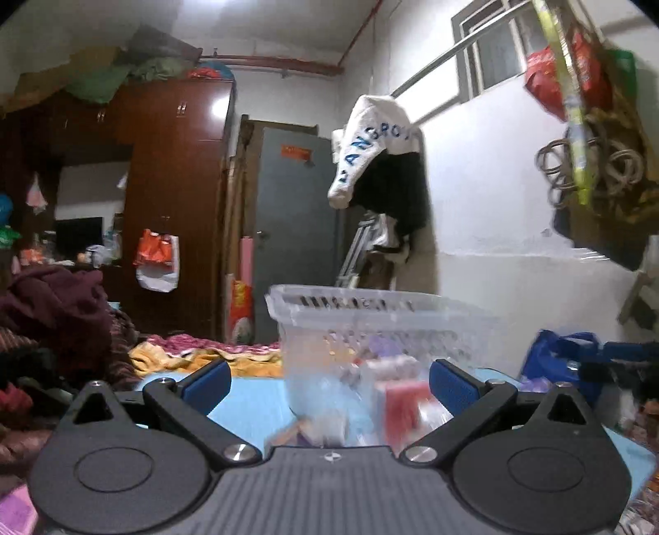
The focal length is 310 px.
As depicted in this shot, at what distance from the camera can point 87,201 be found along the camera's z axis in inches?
87.81

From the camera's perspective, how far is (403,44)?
1.50 meters

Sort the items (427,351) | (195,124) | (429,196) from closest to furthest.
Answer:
1. (427,351)
2. (429,196)
3. (195,124)

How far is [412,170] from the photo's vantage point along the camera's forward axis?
54.25 inches

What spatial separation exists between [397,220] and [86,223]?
8.733 ft

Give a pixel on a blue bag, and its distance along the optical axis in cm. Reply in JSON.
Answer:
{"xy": [560, 358], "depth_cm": 63.0}

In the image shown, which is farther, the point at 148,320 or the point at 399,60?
the point at 148,320

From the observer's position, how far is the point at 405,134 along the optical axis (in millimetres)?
1403

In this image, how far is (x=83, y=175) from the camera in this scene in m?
2.17

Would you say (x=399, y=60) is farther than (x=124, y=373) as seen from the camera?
Yes

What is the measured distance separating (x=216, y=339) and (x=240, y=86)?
2521 millimetres

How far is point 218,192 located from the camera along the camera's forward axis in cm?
218.7

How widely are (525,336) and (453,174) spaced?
0.76m

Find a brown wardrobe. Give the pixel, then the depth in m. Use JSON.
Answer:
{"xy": [165, 185], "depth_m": 2.055}

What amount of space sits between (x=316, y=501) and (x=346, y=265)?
6.822 feet

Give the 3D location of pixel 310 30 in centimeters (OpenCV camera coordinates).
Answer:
(-18.1, -256.1, 217.9)

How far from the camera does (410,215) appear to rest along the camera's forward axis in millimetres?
1364

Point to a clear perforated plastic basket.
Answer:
(379, 325)

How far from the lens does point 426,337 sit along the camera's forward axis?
32.4 cm

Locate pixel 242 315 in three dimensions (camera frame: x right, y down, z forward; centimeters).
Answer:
(-73.8, 19.9, 253.7)
